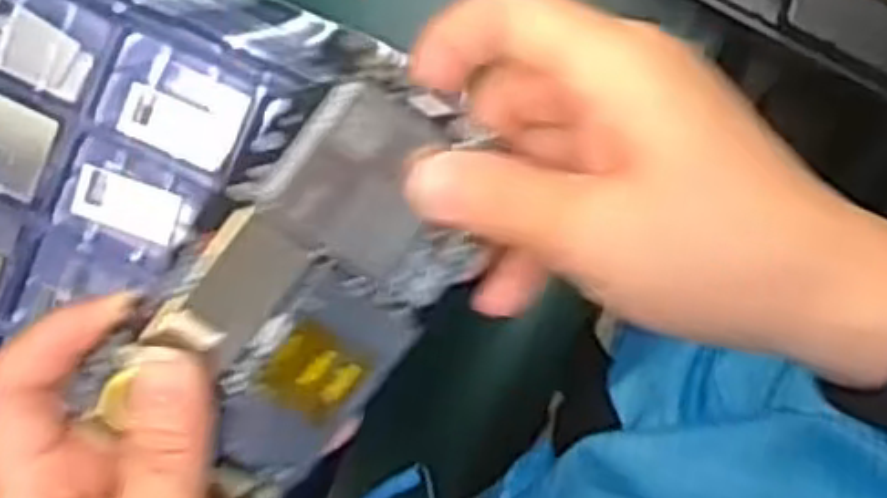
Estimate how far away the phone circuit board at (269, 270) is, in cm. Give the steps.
Opposite edges: (393, 60), (89, 420)
Real size ≈ 12.6 cm
Apparent size = √((393 - 89)² + (420 - 60)²) = 471 px
Focal length ≈ 1170 px
Distance = focal length · real size / apparent size = 1170 · 12.6 / 471 = 31.3 cm
